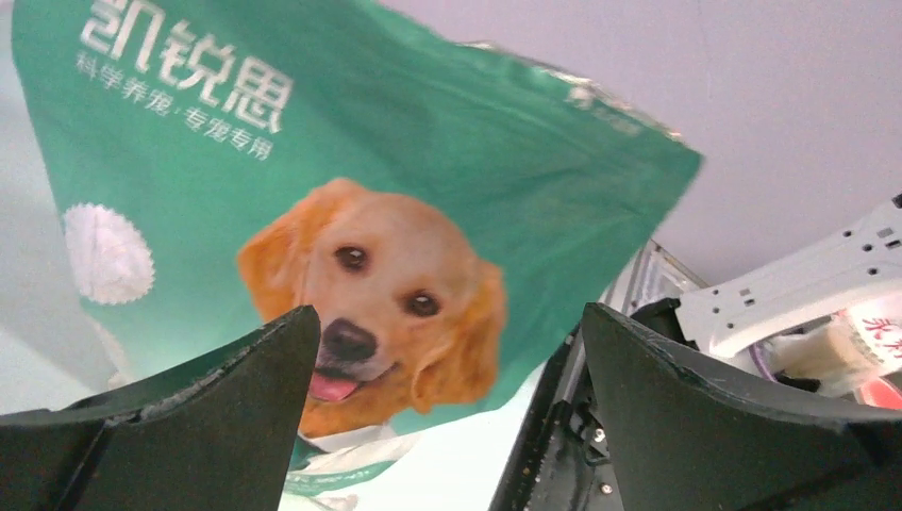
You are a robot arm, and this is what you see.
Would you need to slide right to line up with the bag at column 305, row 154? No
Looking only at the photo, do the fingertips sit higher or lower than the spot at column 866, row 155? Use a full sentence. The fingertips are lower in the photo.
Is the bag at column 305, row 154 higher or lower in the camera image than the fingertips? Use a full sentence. The bag at column 305, row 154 is higher in the camera image.
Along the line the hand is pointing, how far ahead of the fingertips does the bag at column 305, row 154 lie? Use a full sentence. The approach-axis offset between the TCP and the bag at column 305, row 154 is 0.058 meters.
